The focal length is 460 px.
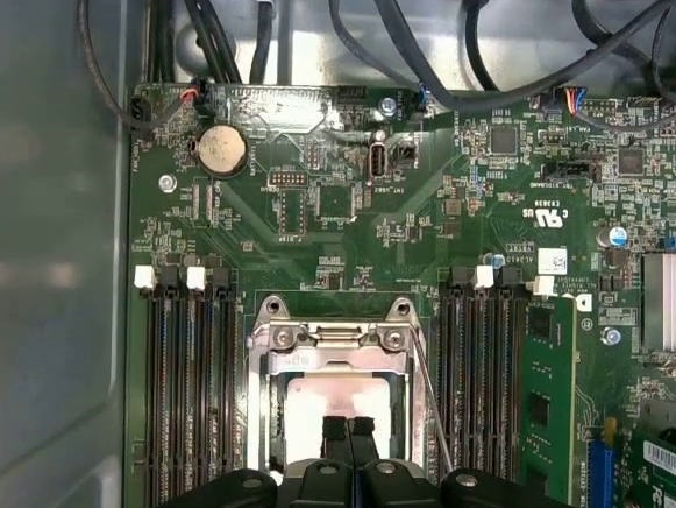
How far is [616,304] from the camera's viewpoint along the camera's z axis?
8.15 inches

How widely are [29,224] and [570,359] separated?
185 mm

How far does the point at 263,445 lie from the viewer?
0.193 m

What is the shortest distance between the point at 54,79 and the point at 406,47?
11.5cm

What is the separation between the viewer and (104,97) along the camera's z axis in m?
0.163

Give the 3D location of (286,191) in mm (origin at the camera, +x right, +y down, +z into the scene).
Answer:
(-22, -27, 200)

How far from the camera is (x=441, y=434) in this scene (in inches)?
7.74

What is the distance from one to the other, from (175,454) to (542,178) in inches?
7.83

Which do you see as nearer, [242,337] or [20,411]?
[20,411]

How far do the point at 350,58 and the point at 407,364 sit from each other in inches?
5.56

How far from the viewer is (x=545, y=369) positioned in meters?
0.182

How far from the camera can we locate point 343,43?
21.7 centimetres

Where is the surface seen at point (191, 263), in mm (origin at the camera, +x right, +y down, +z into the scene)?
(-63, 4, 196)

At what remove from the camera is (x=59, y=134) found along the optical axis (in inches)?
5.70

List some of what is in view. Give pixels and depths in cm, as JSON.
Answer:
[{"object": "cpu cover", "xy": [338, 338], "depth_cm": 19.3}, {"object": "thin locking lever", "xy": [434, 404], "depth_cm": 19.8}]

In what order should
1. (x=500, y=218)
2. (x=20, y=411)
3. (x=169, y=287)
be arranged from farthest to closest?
(x=500, y=218)
(x=169, y=287)
(x=20, y=411)

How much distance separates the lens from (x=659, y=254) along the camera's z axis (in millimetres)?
200

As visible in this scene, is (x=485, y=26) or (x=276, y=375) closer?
(x=276, y=375)
